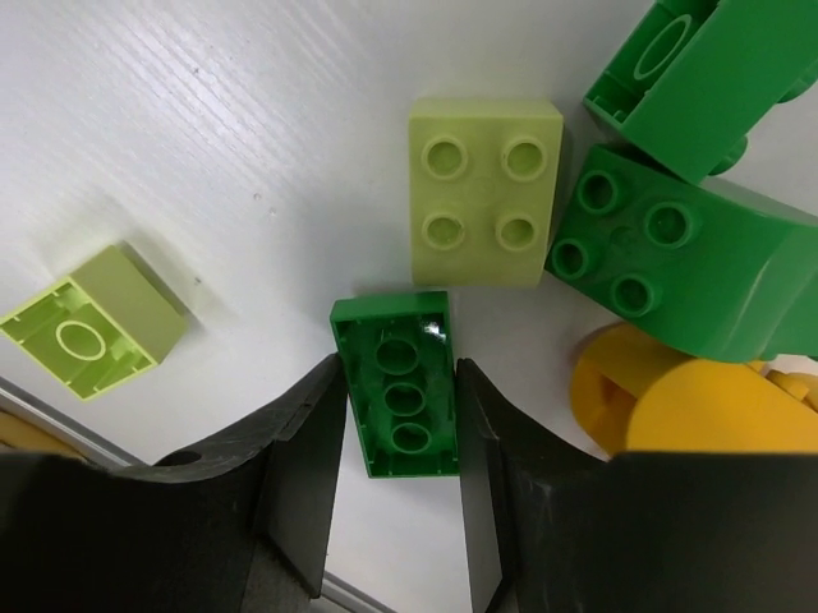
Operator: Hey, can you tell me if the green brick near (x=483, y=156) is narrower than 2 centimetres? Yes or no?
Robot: no
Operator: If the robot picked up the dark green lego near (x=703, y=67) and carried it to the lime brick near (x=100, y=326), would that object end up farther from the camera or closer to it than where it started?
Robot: farther
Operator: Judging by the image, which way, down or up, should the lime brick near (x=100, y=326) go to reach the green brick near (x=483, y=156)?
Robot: up
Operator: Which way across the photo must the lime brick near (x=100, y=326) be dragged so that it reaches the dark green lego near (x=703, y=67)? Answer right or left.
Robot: right
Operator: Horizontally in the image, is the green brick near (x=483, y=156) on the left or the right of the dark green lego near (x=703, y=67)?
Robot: left
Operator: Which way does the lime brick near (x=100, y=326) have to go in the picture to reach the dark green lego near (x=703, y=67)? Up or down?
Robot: up
